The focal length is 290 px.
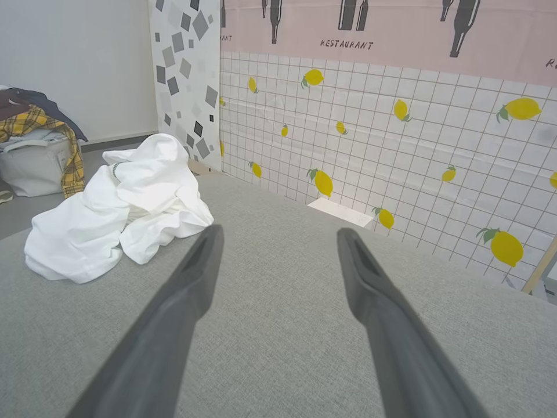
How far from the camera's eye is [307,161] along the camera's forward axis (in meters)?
1.111

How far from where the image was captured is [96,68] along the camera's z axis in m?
1.613

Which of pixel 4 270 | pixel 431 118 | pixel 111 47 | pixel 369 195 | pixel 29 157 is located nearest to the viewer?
pixel 4 270

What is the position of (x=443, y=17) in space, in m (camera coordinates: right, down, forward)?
(0.420, -0.488, 0.721)

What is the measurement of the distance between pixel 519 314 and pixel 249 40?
114.2 cm

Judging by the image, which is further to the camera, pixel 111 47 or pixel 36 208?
pixel 111 47

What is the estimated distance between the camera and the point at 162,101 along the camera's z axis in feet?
5.029

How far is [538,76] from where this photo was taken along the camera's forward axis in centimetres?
65.1

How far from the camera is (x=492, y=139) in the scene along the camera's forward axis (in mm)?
742

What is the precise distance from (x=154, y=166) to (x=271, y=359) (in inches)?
12.25

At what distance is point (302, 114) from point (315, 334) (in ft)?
2.952

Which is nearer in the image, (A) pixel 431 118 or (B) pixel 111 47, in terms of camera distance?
(A) pixel 431 118

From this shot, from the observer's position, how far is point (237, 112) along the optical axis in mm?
1246

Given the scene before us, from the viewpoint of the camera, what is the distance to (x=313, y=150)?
1076 mm

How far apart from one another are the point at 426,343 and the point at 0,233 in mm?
1416

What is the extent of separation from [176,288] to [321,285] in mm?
290

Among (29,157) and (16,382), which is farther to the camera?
(29,157)

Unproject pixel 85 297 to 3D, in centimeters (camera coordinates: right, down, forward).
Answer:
(-22.2, 10.2, 32.0)

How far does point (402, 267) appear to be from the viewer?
15.89 inches

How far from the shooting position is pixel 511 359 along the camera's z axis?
0.283 m

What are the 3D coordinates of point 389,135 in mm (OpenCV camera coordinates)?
(344, -227, 895)

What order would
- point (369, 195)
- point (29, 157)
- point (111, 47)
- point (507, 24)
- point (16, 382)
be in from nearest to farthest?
1. point (16, 382)
2. point (507, 24)
3. point (369, 195)
4. point (29, 157)
5. point (111, 47)

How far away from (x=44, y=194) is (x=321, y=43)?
133.4cm
